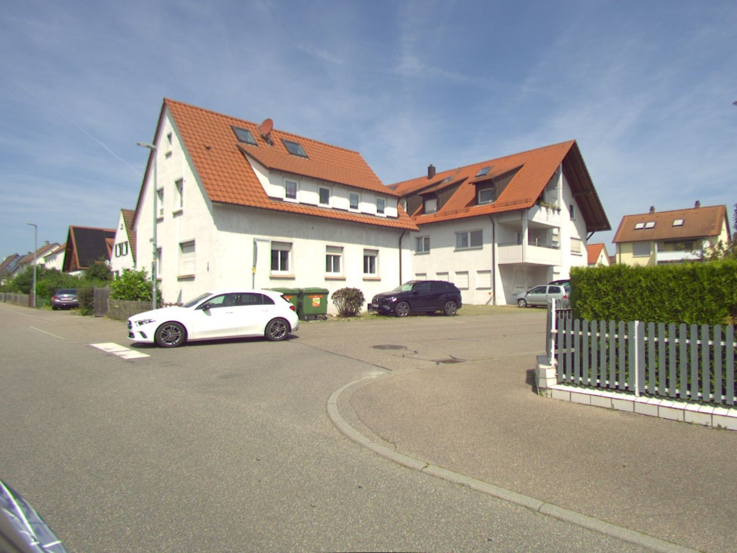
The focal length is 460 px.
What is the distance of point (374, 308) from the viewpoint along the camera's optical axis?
20745mm

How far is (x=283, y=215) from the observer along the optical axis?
63.7ft

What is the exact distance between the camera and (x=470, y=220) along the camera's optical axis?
1268 inches

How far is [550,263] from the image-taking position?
103 ft

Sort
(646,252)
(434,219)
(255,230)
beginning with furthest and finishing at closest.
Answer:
1. (646,252)
2. (434,219)
3. (255,230)

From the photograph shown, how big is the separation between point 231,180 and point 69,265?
187ft

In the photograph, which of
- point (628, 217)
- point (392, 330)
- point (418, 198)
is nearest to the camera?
point (392, 330)

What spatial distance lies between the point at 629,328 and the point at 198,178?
1672 cm

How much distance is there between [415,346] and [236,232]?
9.29 metres

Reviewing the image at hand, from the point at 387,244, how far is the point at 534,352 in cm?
1365

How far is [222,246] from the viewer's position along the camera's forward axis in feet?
57.7

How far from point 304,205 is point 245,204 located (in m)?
3.16

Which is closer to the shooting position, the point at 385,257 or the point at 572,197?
the point at 385,257

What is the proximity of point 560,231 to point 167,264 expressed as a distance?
84.8 ft

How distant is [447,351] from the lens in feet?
36.2

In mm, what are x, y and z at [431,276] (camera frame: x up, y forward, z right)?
(26, 34653, 4807)

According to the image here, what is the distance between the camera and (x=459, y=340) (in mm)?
13449

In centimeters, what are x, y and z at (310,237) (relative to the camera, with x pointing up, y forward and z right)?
(168, 2037, -255)

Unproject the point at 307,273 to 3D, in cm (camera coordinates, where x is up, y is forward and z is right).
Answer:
(13, 2021, -267)

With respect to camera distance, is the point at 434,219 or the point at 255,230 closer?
the point at 255,230

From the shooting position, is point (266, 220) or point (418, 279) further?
point (418, 279)

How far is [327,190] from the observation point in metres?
21.3

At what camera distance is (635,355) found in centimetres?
537
